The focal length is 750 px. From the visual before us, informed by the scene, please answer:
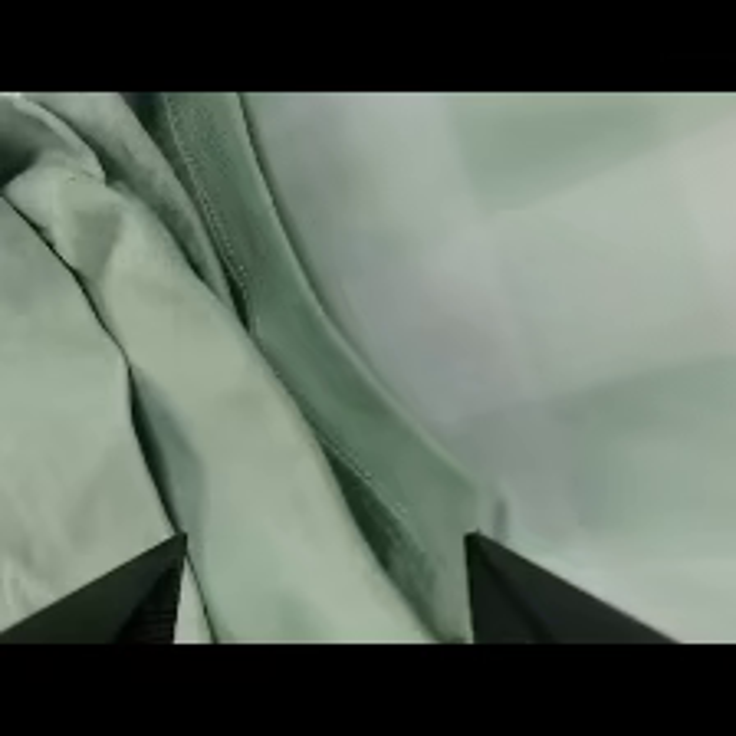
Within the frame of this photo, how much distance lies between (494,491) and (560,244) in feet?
0.210

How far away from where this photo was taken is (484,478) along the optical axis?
0.193m

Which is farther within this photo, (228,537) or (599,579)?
(228,537)

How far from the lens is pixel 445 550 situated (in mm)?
206

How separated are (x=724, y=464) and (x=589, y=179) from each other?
65mm

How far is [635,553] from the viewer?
168 mm

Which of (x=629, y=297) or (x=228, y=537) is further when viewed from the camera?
(x=228, y=537)

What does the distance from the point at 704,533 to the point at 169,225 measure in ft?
0.541

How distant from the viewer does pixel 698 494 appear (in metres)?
0.163

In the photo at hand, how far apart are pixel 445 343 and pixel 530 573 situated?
59 mm

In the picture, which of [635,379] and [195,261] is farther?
[195,261]

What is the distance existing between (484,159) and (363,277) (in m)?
0.044

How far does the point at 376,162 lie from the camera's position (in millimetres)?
184

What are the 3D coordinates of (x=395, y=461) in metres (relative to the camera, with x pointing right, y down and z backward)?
(0.021, 0.015, -0.207)

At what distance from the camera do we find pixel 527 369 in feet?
0.571

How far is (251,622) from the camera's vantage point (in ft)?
0.821

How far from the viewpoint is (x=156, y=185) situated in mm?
224

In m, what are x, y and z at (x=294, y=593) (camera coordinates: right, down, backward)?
(-0.008, 0.058, -0.236)

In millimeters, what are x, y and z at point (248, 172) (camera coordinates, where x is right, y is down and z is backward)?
(-20, -65, -208)

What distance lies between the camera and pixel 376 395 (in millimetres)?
205

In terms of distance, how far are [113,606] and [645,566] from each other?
114mm
